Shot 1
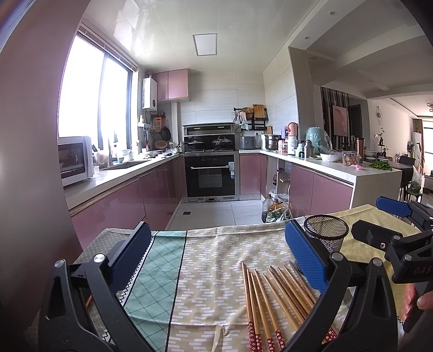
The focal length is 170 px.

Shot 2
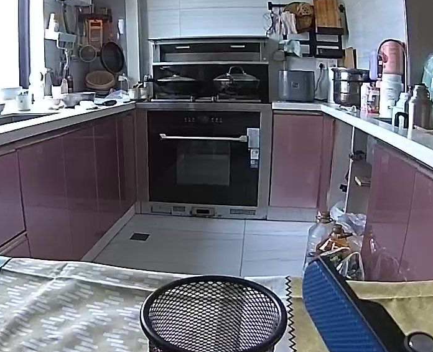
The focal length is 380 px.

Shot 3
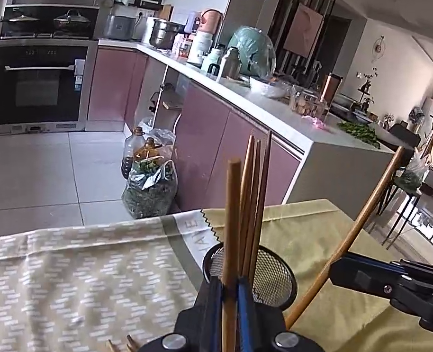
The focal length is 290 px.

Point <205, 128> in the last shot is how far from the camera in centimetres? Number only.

128.9

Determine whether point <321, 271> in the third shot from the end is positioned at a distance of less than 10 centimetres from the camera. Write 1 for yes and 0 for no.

1

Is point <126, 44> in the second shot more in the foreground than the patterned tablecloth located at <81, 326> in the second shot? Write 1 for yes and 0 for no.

0

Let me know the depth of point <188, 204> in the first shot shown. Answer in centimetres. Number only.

257.6

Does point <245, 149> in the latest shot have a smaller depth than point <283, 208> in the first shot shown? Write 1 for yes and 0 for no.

1

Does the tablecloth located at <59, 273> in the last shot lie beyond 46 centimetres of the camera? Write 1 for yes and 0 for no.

0

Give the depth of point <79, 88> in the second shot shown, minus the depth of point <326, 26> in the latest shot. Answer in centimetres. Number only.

-108.9

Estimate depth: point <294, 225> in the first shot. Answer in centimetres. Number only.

9.8

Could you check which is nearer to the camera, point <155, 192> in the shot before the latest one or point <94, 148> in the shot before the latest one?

point <94, 148> in the shot before the latest one

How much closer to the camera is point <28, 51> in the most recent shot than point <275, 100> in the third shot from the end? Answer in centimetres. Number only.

64.4

